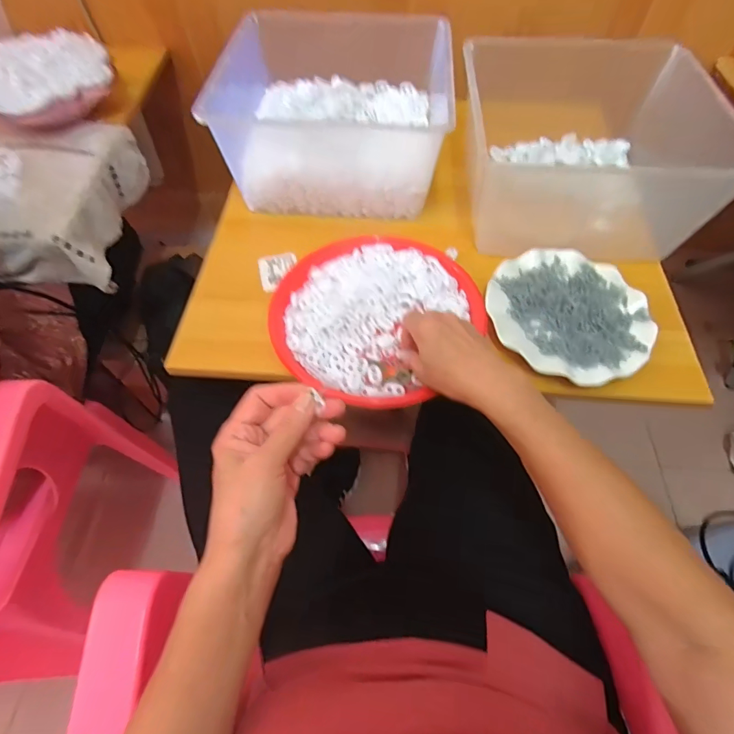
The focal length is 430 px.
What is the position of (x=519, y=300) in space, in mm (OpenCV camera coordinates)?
(179, -78, 501)

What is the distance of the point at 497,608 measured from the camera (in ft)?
1.415

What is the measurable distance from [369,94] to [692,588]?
0.717 metres

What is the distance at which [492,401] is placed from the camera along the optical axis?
348 millimetres

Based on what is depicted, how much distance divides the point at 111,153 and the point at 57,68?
146 millimetres

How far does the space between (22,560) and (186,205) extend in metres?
0.864

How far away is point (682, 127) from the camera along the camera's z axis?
579 mm

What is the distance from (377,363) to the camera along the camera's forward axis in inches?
18.52

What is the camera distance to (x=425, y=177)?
21.48 inches

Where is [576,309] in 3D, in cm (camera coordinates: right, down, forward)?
(24.3, -6.6, 49.4)

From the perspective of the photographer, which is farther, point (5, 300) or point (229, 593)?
point (5, 300)

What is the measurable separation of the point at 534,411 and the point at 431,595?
0.253 m

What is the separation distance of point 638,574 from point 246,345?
1.505ft

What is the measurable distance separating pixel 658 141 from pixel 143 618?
84.1cm

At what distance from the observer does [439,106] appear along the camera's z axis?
0.645 meters

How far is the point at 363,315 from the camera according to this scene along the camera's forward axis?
0.496 meters

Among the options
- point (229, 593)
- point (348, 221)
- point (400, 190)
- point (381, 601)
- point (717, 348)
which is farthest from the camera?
point (717, 348)

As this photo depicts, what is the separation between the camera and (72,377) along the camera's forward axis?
614mm

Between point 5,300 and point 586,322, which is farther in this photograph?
point 5,300

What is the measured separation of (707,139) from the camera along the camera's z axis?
0.557 meters

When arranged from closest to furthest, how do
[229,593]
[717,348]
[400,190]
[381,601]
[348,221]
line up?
[229,593] → [381,601] → [400,190] → [348,221] → [717,348]

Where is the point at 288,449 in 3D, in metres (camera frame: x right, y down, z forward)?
(-0.053, 0.057, 0.292)
